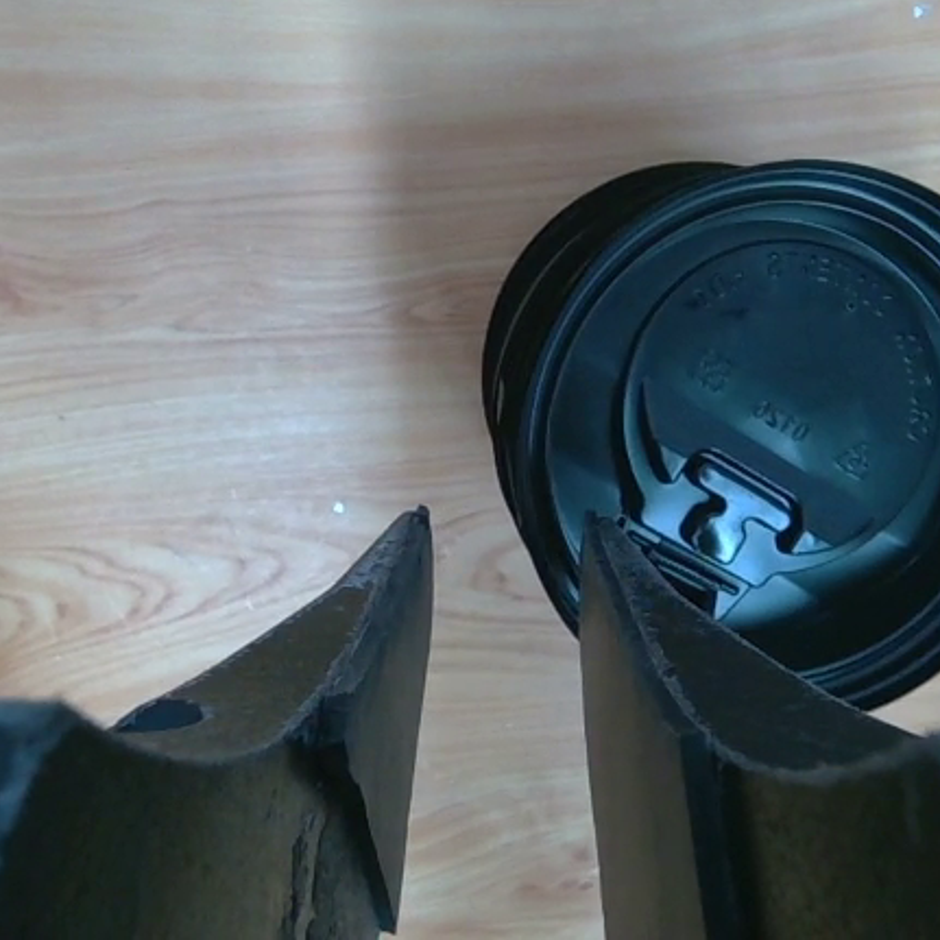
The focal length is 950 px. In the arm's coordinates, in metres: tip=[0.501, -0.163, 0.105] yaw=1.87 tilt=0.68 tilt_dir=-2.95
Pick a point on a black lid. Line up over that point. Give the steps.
Black lid: pixel (770, 378)
Spot straight below the gripper: (473, 421)
Gap right in the image ~ 0.046 m
Gap up in the image ~ 0.023 m
Image right, in the arm's axes = (cos(yaw), sin(yaw)) = (cos(1.87), sin(1.87)) = (-0.295, 0.956)
Image up, in the arm's axes = (-sin(yaw), cos(yaw)) = (-0.956, -0.295)
Move = gap right * image right + gap up * image up = 0.046 * (-0.295, 0.956) + 0.023 * (-0.956, -0.295) = (-0.036, 0.037) m
Target = tip + move = (0.501, -0.163) + (-0.036, 0.037) = (0.465, -0.126) m
Length of the move = sqrt((-0.036)**2 + 0.037**2) = 0.052 m
Lined up already (within 0.02 m)? 0.052 >= 0.02, so no
